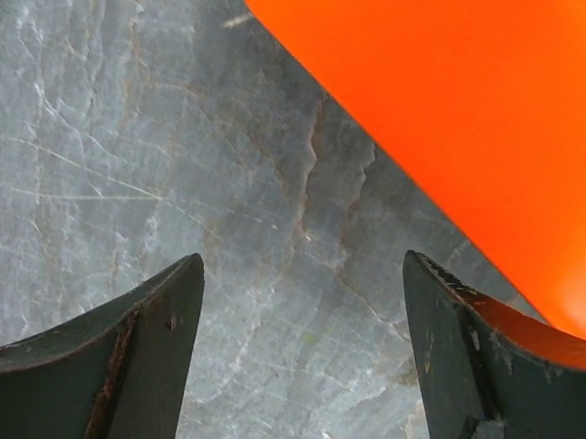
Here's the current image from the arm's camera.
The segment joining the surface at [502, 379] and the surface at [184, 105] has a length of 5.9 in.
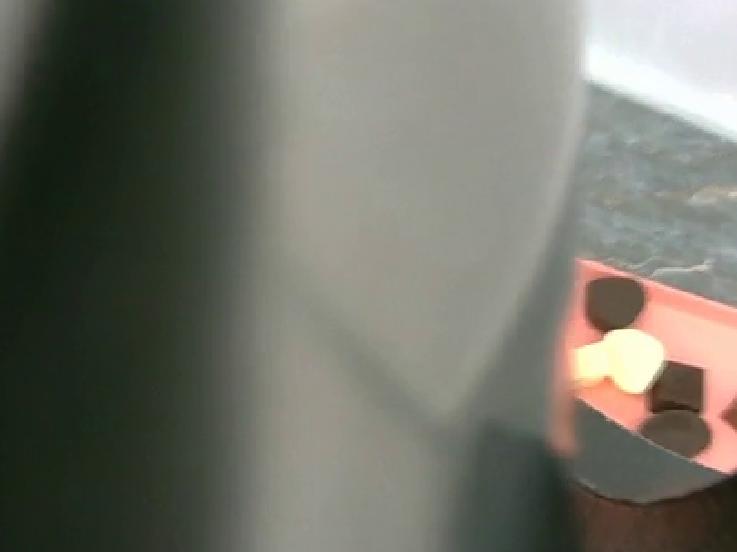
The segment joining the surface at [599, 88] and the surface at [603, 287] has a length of 7.0 in.
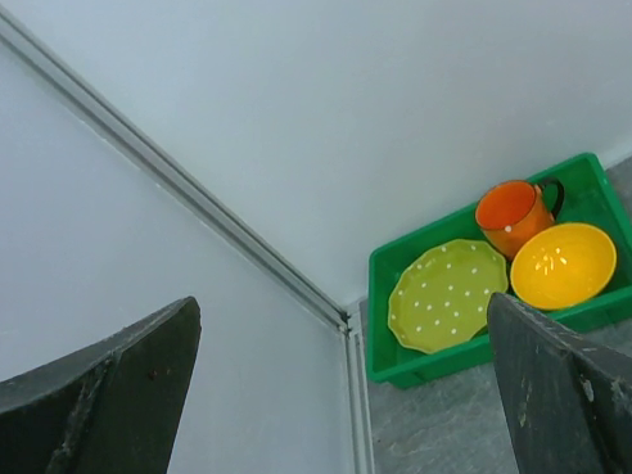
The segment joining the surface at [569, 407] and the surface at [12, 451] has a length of 3.6 in.
